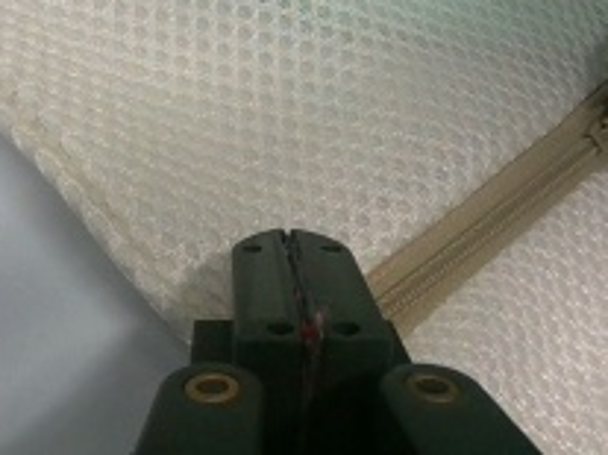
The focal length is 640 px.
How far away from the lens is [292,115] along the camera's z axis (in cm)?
13.5

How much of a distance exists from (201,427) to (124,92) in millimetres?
85

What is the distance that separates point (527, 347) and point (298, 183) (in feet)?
0.170

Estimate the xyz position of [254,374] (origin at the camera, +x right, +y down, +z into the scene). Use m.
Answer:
(-0.006, 0.018, 0.075)

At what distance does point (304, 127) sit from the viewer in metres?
0.135

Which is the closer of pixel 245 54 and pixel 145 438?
pixel 145 438

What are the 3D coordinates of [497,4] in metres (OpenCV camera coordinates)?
(0.046, -0.053, 0.163)

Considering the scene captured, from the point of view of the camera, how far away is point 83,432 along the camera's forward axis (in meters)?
0.100

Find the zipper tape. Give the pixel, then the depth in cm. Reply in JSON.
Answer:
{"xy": [471, 215], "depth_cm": 12.5}

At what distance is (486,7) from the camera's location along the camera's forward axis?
6.36 inches

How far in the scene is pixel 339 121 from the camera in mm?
138

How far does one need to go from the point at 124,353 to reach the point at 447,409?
61 millimetres

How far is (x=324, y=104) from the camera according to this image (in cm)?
13.9

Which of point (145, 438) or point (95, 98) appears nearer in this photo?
point (145, 438)

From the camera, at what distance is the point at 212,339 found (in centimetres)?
8.4

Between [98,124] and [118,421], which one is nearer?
[118,421]

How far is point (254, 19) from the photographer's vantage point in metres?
0.140

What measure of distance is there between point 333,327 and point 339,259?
1.9cm
